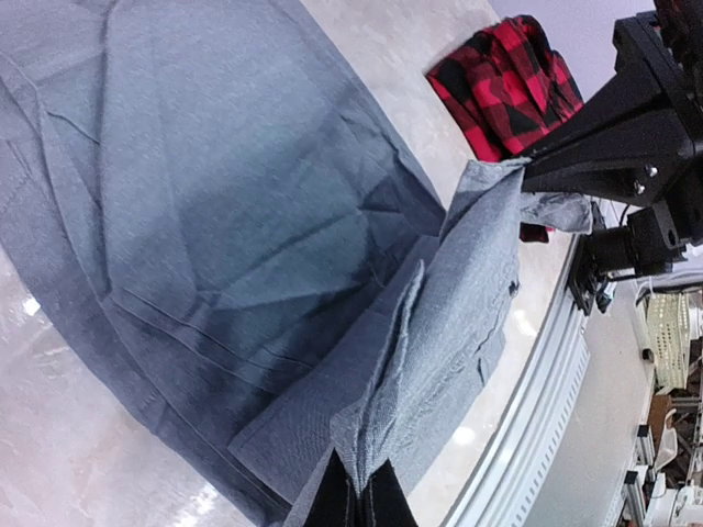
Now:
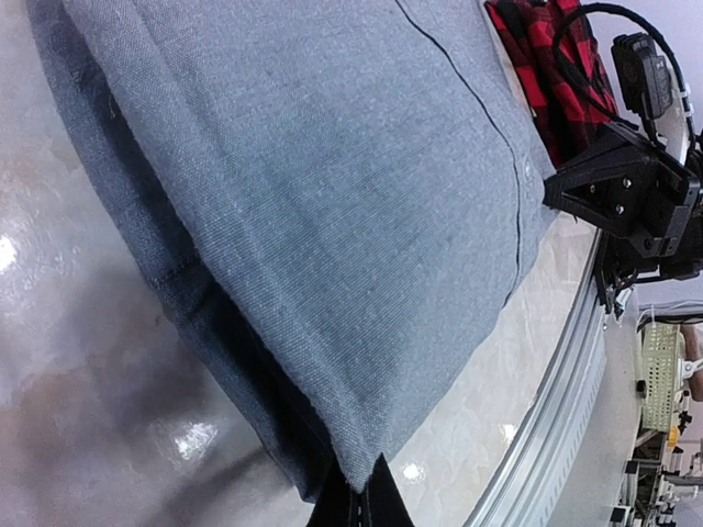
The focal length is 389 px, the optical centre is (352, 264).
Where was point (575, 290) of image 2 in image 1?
[542, 314]
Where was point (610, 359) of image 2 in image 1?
[596, 350]
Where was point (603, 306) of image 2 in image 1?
[581, 310]
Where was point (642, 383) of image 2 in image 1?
[647, 351]
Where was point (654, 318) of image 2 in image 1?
[652, 290]
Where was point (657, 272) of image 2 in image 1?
[634, 270]
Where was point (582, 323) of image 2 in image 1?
[554, 338]
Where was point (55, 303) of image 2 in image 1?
[169, 474]
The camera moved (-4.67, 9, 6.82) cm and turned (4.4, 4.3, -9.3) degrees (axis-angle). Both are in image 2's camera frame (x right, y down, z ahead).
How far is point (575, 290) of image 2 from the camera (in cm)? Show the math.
In image 1: (542, 314)
Lens distortion: too large to triangulate
Depth ≈ 32.4 cm
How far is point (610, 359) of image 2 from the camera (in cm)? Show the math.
In image 1: (596, 350)
Lens distortion: too large to triangulate
Depth ≈ 41.8 cm
